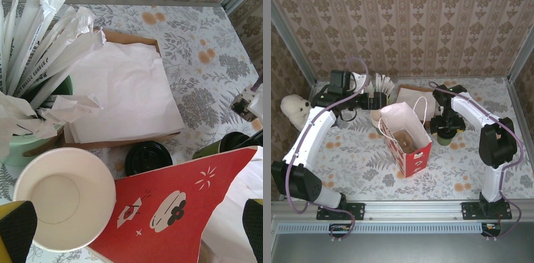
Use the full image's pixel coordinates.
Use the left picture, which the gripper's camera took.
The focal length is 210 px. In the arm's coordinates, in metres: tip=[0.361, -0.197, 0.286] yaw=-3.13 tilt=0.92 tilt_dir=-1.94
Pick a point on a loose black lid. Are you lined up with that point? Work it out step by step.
Loose black lid: at (147, 157)
Going straight down, the gripper lands at: (65, 214)
Offset right in the picture ≈ 0.134 m
Offset up in the picture ≈ 0.095 m
Picture right, in the arm's axes = (cos(yaw), sin(yaw)) = (cos(-3.13), sin(-3.13)) = (-1.000, -0.012)
Picture up, in the arm's axes = (-sin(yaw), cos(yaw)) = (0.012, -1.000)
Move = offset right * picture right + offset up * picture up = 0.134 * (-1.000, -0.012) + 0.095 * (0.012, -1.000) = (-0.133, -0.097) m
Goal = tip + move = (0.361, -0.197) + (-0.133, -0.097) = (0.228, -0.294) m
Distance to move = sqrt((-0.133)^2 + (-0.097)^2) = 0.165 m
Lined up (within 0.02 m)? 0.165 >= 0.02, so no
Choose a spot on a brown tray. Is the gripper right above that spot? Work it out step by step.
Brown tray: at (132, 38)
Going straight down, the gripper lands at: (65, 214)
Offset right in the picture ≈ 0.092 m
Offset up in the picture ≈ 0.327 m
Picture right, in the arm's axes = (cos(yaw), sin(yaw)) = (cos(-3.13), sin(-3.13)) = (-1.000, -0.012)
Picture up, in the arm's axes = (-sin(yaw), cos(yaw)) = (0.012, -1.000)
Move = offset right * picture right + offset up * picture up = 0.092 * (-1.000, -0.012) + 0.327 * (0.012, -1.000) = (-0.088, -0.328) m
Goal = tip + move = (0.361, -0.197) + (-0.088, -0.328) = (0.273, -0.525) m
Distance to move = sqrt((-0.088)^2 + (-0.328)^2) = 0.340 m
Lined up (within 0.02 m)? 0.340 >= 0.02, so no
